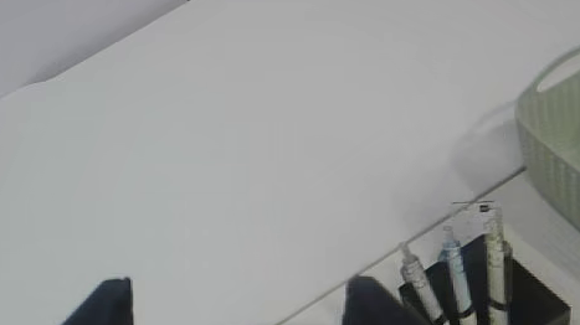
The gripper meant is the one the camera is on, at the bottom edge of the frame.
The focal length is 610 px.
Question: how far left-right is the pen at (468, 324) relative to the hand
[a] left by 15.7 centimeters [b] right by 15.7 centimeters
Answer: b

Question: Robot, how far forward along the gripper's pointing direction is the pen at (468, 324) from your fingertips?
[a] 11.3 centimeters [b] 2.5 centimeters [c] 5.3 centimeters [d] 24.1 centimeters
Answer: d

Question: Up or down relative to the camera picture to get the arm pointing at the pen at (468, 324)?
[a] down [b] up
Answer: a

